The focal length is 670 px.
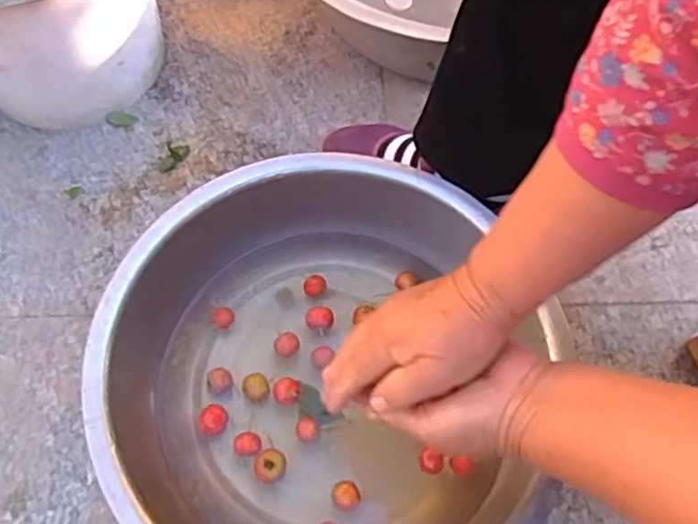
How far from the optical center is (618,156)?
34.7 centimetres

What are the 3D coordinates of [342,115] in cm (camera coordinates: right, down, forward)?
(-0.8, -18.3, 81.2)

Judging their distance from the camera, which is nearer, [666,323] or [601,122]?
[601,122]

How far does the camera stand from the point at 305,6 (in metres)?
0.900

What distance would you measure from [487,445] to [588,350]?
0.962 feet

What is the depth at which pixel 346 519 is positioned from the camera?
1.946 feet

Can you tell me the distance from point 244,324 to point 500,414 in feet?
1.025

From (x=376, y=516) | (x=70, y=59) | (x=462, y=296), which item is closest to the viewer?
(x=462, y=296)

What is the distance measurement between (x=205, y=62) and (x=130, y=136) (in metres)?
0.145

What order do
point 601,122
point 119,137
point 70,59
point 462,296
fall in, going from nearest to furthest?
point 601,122 → point 462,296 → point 70,59 → point 119,137

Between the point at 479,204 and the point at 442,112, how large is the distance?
93mm

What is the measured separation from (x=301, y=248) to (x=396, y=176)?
124 millimetres

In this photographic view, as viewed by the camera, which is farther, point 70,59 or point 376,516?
point 70,59

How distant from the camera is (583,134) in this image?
0.357 metres

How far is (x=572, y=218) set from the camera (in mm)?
377

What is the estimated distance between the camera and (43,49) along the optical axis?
653 millimetres

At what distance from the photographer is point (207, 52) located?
858 mm

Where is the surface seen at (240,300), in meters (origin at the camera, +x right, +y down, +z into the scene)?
(-0.109, 0.037, 0.672)

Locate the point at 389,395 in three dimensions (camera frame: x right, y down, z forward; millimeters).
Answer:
(27, 86, 447)

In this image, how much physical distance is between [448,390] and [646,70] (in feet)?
0.733

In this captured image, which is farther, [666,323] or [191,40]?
[191,40]

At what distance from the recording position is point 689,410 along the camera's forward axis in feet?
1.120

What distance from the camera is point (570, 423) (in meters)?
0.381
